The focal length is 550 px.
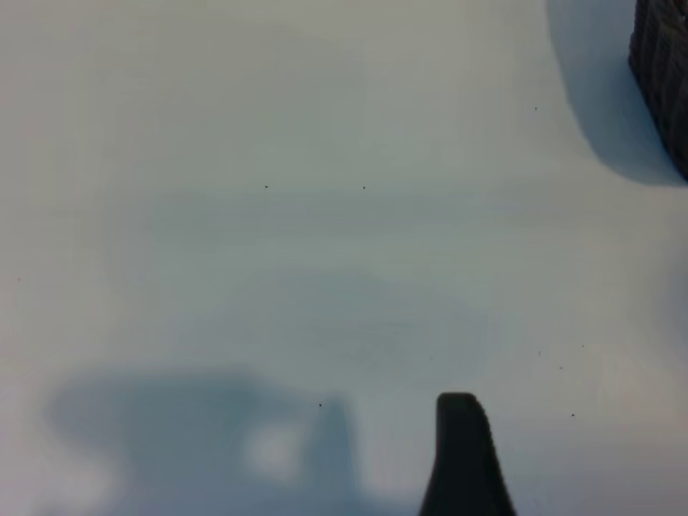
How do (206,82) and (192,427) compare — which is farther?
(206,82)

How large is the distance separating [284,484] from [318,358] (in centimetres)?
6.9

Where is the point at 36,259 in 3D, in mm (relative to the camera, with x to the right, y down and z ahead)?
(-198, 10, 351)

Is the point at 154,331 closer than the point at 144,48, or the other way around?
the point at 154,331

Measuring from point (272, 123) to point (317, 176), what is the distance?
6.0 cm

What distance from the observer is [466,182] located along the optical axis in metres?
0.391

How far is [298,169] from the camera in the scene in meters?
0.393

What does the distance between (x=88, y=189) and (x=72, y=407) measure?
147 millimetres

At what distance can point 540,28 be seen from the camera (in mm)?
472

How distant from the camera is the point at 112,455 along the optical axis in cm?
29.6

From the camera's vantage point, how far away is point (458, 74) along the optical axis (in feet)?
1.453

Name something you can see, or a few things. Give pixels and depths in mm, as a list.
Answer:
- basket [661, 75]: 406 mm

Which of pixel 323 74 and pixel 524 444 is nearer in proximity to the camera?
pixel 524 444

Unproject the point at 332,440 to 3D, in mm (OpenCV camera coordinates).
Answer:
(-10, 107, 303)

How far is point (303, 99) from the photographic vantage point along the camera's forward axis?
42.5cm

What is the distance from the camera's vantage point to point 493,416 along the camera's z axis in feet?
1.023

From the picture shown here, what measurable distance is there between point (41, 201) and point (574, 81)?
40.3 cm

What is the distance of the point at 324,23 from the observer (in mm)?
468
